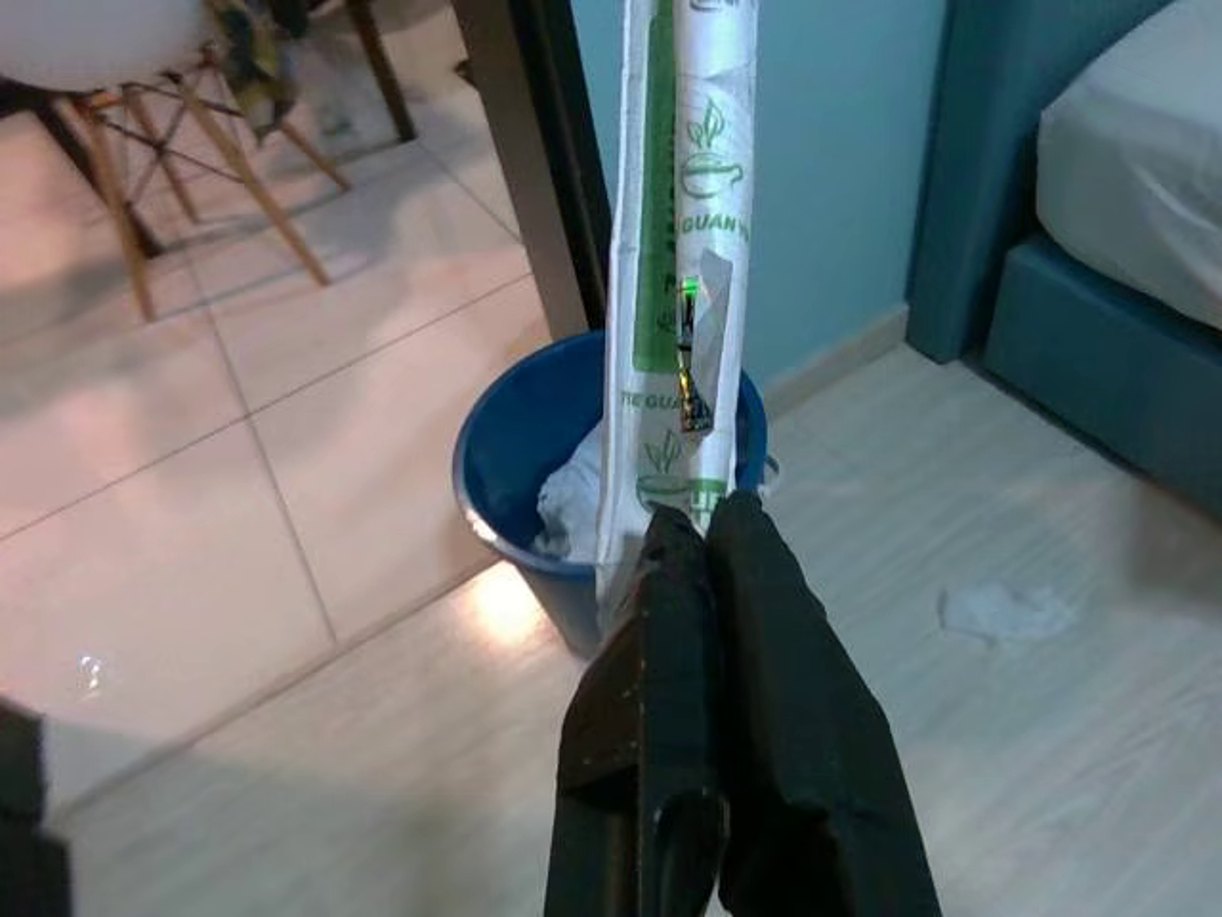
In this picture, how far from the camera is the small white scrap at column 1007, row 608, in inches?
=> 32.7 inches, roughly.
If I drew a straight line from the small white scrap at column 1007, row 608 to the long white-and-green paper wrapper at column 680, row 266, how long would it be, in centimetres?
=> Estimated: 83.7 centimetres.
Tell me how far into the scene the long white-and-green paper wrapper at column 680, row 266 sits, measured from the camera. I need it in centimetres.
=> The camera is 12.3 centimetres from the long white-and-green paper wrapper at column 680, row 266.
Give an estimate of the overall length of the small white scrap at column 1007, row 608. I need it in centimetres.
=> Around 13.6 centimetres, longest side.
